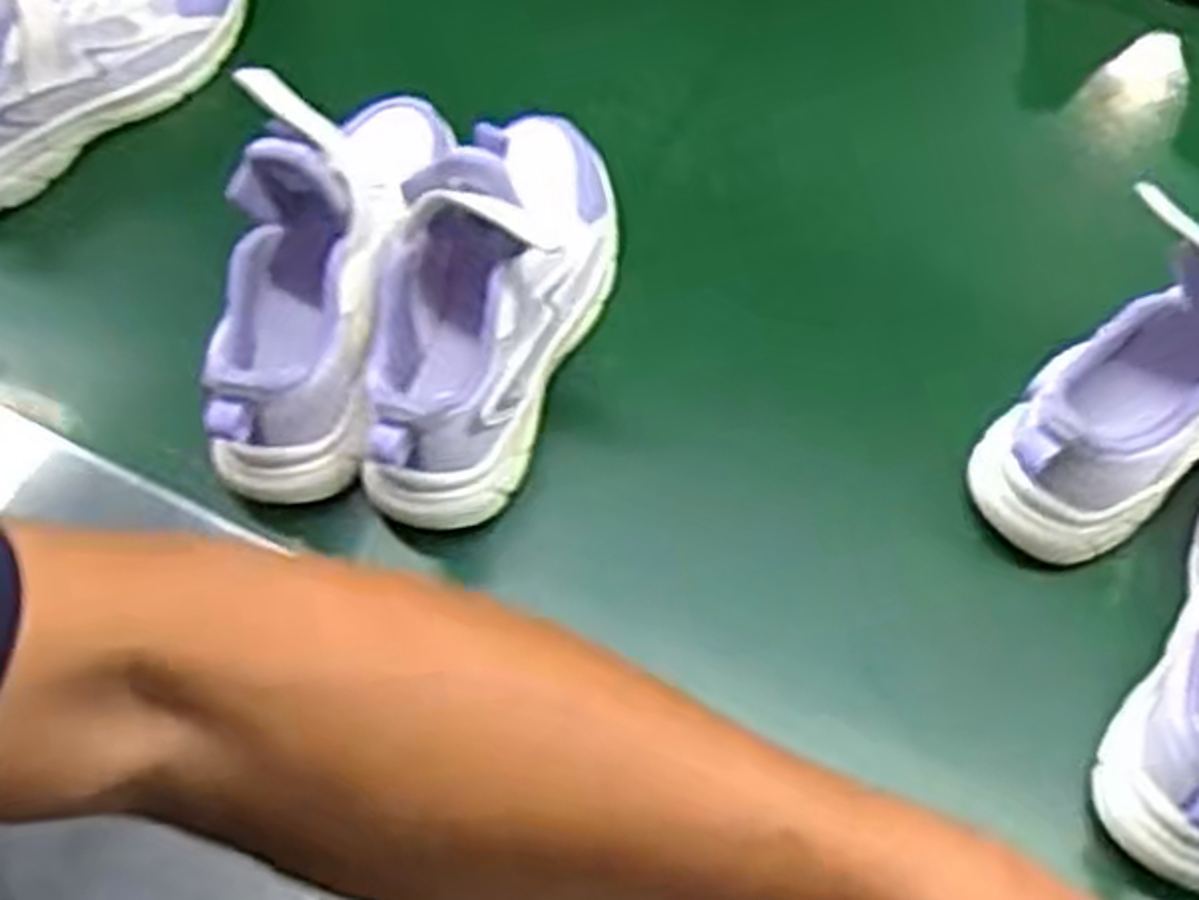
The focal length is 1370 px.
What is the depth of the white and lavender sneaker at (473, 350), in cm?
71.7
